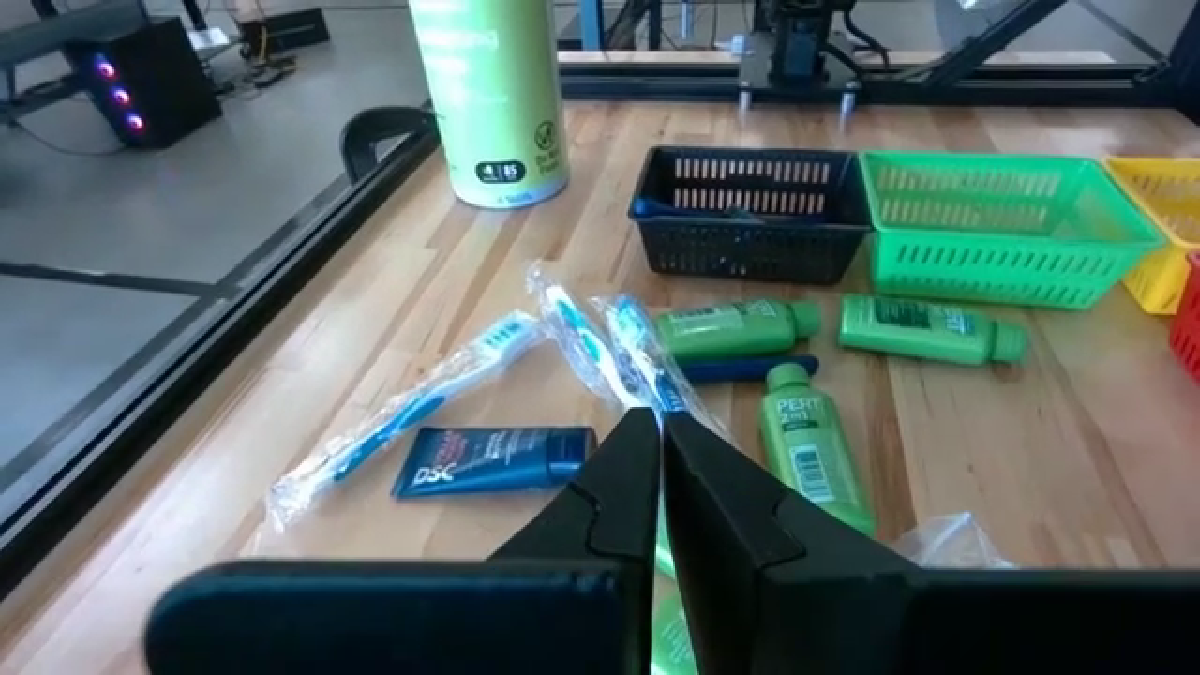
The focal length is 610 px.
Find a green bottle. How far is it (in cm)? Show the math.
Location: (897, 327)
Endpoints: (842, 318), (1027, 346)
Size in pixels = √((1027 - 842)² + (346 - 318)²) = 187 px
Real size ≈ 10.0 cm
Distance from the camera = focal length × real size / size in pixels = 610 × 10.0 / 187 = 32.6 cm
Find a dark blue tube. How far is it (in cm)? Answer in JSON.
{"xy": [464, 460], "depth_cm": 30.5}
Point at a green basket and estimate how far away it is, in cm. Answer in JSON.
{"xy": [968, 246], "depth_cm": 35.6}
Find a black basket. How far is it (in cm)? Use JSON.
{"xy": [780, 225], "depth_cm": 37.7}
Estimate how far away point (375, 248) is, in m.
0.492
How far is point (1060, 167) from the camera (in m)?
0.411
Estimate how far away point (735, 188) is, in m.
0.475
